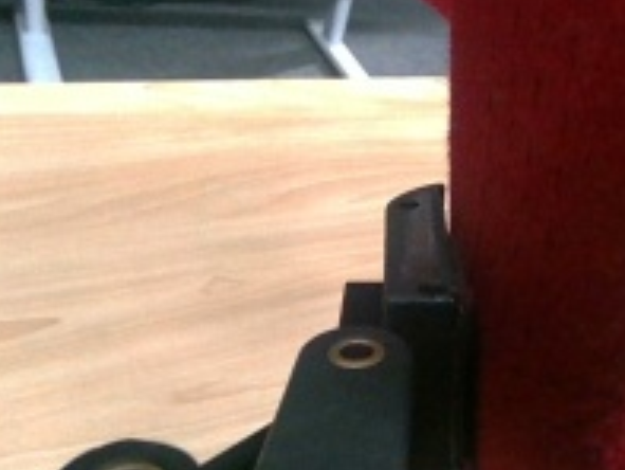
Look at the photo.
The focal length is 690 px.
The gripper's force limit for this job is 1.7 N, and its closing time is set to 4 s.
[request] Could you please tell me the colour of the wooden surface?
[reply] The wooden surface is a light tan colour.
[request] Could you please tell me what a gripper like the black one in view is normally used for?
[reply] It is normally used for grasping and holding objects.
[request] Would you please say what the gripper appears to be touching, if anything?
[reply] Apparently a red, fabric-like object
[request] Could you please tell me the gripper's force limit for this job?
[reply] The gripper's force limit for this job is 1.7 N.
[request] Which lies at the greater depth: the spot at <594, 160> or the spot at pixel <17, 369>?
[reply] the spot at pixel <17, 369>
